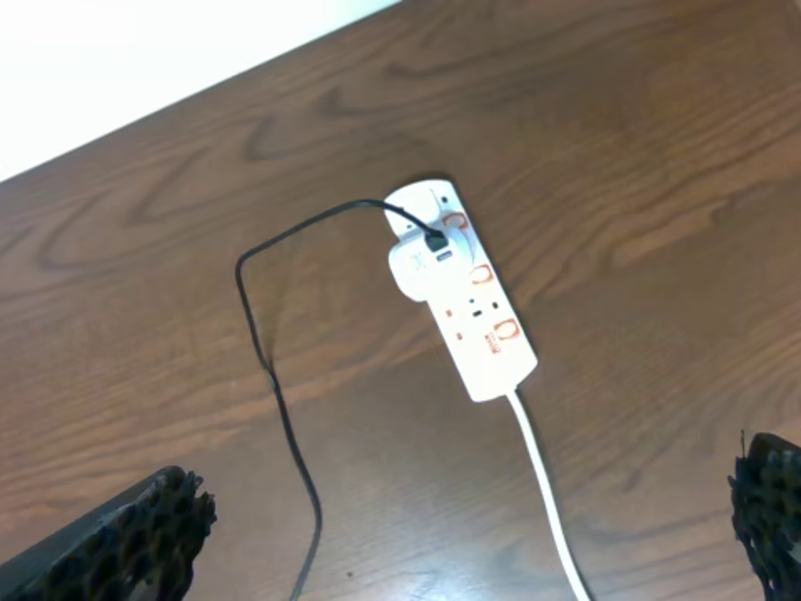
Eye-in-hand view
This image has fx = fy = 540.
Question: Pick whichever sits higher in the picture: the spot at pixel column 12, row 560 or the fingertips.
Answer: the fingertips

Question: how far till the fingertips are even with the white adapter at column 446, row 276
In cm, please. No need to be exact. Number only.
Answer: 35

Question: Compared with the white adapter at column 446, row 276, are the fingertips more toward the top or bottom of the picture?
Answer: bottom

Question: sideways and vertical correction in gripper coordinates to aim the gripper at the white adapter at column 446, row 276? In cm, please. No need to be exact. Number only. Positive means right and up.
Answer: [-1, -10]

